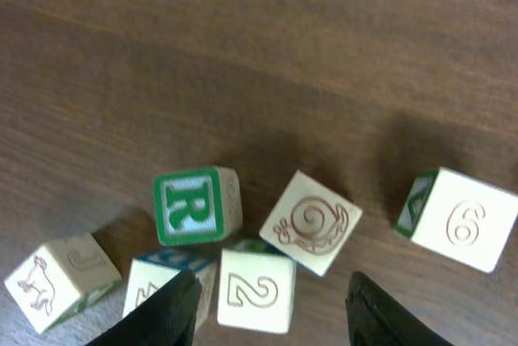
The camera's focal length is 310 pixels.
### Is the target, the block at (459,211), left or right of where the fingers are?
right

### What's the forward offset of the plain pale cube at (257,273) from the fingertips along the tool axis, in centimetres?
2.5 centimetres

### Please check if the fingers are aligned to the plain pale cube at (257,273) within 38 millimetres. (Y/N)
Y

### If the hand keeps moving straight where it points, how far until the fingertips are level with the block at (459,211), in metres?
0.027 metres

